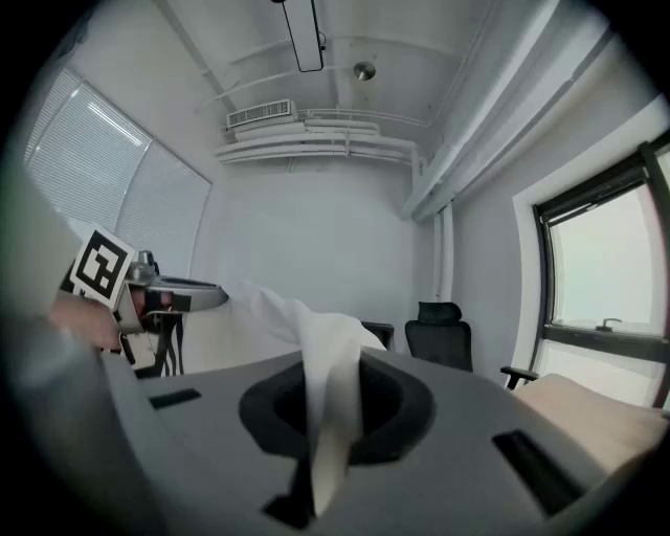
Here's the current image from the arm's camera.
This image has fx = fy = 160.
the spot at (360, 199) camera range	201.7 cm
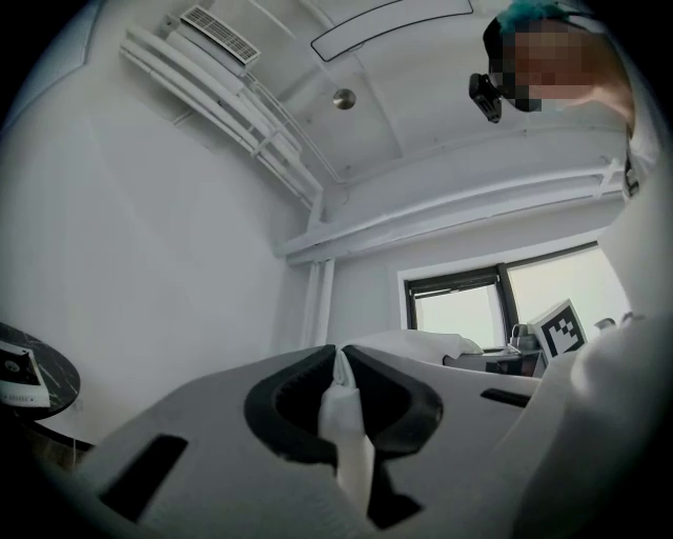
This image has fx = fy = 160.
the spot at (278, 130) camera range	119.4 cm
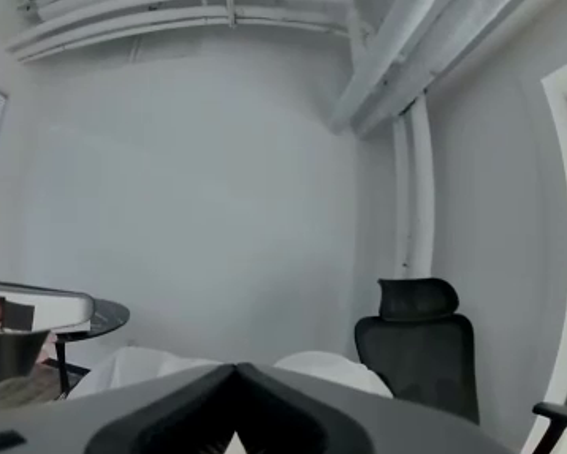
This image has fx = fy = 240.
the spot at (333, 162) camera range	173.0 cm
